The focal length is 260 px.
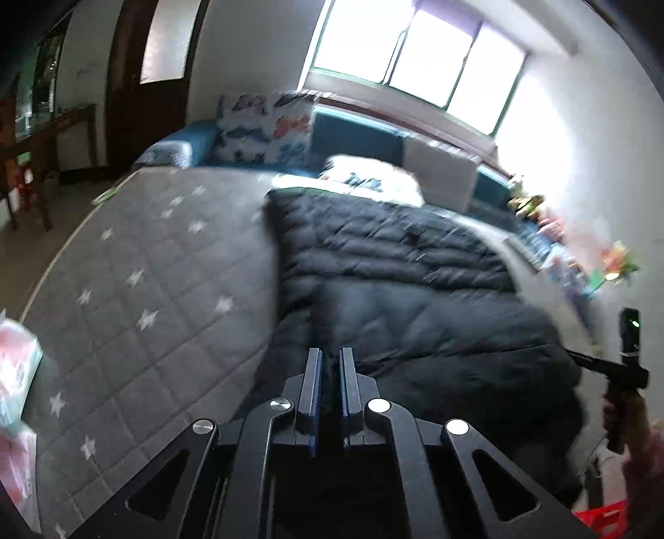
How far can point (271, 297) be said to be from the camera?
0.288 metres

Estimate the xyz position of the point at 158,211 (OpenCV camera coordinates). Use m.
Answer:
(-0.289, -0.123, 0.339)

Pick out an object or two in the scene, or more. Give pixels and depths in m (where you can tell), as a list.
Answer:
- grey star-quilted mattress (158, 290): 0.244 m
- window (419, 62)
- pink-and-teal packet (17, 365)

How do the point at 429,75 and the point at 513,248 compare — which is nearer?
the point at 513,248

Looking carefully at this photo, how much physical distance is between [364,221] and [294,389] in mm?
343

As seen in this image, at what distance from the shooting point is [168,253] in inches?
11.26

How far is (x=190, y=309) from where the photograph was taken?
0.795 feet

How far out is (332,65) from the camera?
4.776 ft

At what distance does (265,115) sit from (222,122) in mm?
251

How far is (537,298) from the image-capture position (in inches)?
19.12

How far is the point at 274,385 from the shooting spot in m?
0.160

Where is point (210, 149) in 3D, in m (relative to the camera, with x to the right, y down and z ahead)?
(-0.666, -0.740, 1.136)

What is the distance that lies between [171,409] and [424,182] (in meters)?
1.659

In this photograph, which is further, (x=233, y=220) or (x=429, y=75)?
(x=429, y=75)

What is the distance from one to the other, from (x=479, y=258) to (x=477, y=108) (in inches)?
91.31

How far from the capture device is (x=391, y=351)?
195mm

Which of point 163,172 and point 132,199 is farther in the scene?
point 163,172

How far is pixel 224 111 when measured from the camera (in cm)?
109.4
